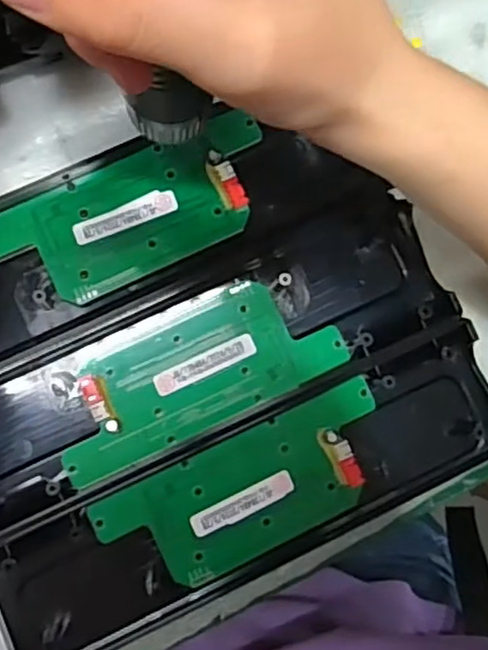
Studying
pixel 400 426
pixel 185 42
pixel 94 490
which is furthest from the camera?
pixel 400 426

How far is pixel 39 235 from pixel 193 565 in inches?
6.45

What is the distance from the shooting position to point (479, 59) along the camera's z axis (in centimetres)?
35.5

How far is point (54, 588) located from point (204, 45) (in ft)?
0.84

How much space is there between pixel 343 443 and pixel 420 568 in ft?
0.85

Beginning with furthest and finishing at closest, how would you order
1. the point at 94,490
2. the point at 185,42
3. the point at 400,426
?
the point at 400,426 → the point at 94,490 → the point at 185,42

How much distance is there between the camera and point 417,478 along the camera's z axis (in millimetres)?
326

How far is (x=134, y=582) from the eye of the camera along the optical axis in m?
0.30

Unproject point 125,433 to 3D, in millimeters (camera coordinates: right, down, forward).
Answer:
(-53, 49, 302)

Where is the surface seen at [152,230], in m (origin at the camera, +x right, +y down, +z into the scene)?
(-0.043, -0.044, 0.311)

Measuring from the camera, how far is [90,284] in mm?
304

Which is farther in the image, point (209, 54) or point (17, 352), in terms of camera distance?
point (17, 352)

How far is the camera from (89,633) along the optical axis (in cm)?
30.1

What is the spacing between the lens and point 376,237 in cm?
33.2

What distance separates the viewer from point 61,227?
1.002ft

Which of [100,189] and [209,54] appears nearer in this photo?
[209,54]

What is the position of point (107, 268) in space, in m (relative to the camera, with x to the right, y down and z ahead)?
(-0.062, -0.026, 0.306)

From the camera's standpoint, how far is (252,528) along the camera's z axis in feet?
1.00

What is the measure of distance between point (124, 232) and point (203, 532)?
0.460ft

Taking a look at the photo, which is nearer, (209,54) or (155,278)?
(209,54)

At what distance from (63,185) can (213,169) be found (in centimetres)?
7.0

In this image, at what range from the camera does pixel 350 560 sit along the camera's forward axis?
50.5 centimetres

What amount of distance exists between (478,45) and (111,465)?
0.917ft
